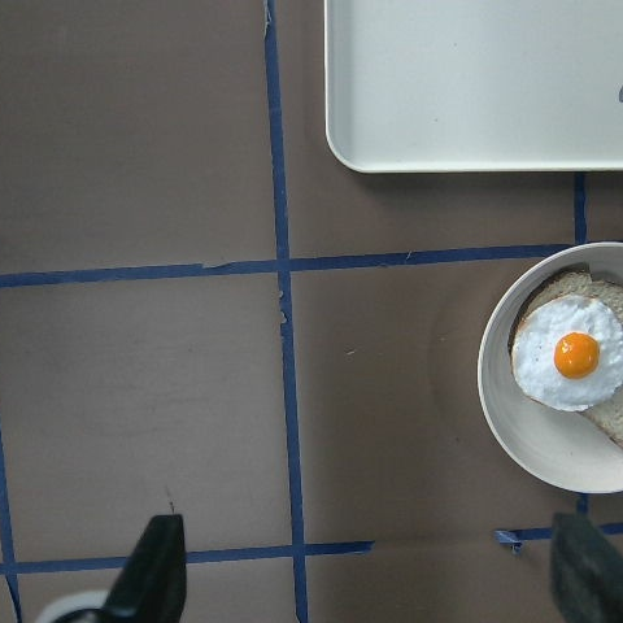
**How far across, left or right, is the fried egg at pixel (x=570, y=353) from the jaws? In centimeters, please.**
17.8 cm right

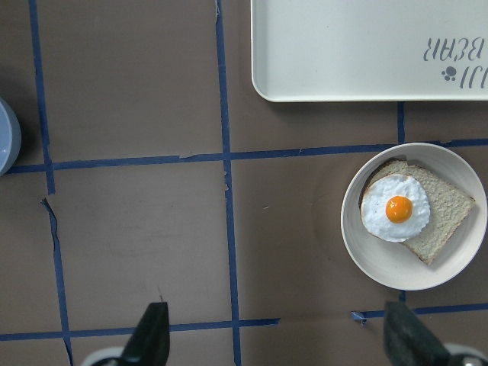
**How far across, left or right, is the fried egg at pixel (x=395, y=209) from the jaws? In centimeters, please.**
17.8 cm right

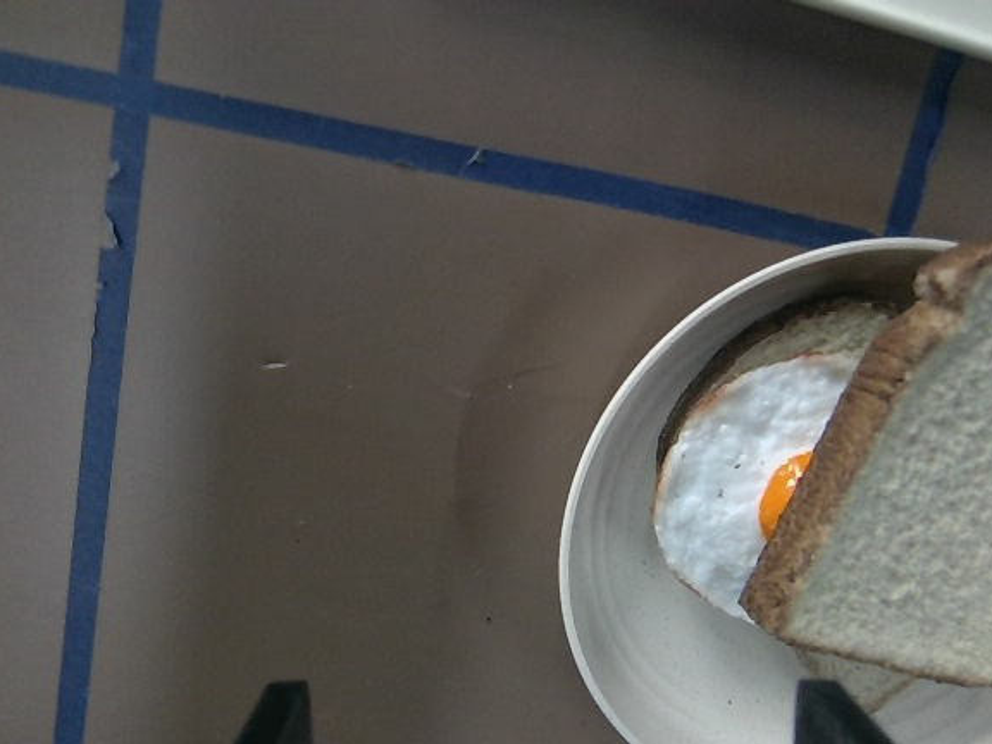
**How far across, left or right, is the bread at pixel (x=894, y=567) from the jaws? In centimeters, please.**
10.9 cm right

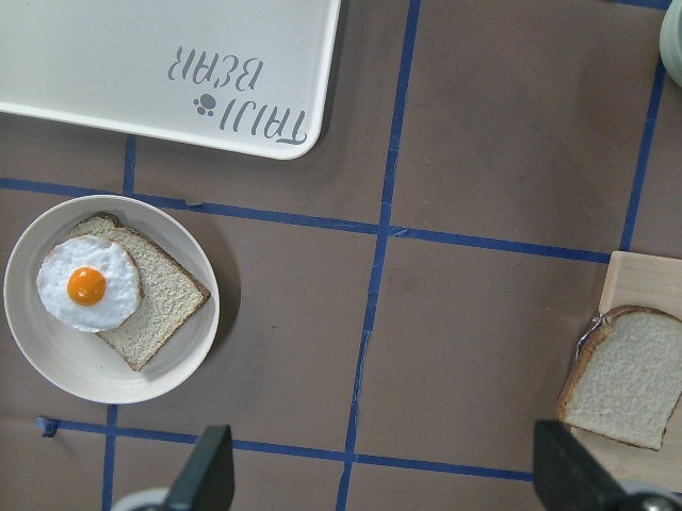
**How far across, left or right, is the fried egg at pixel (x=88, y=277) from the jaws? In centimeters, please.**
24.3 cm left

